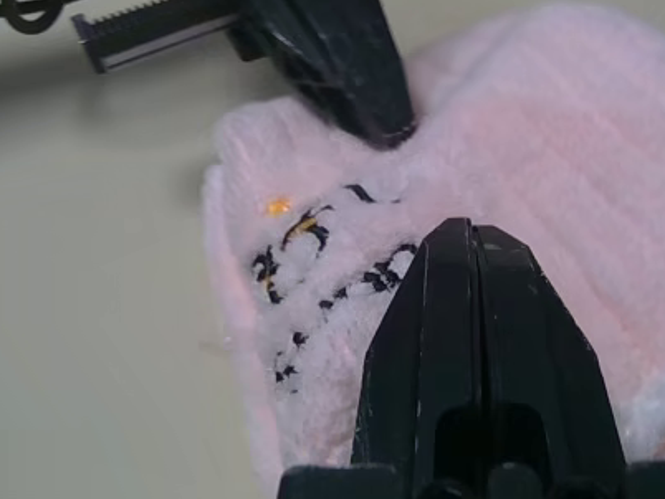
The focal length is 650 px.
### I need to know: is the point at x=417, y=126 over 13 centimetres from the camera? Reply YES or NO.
YES.

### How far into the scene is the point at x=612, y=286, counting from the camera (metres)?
0.116 metres.

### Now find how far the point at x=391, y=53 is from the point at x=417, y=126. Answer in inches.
0.9 inches.

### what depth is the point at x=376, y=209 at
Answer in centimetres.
13.9 centimetres.

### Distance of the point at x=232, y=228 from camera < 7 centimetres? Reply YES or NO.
NO.

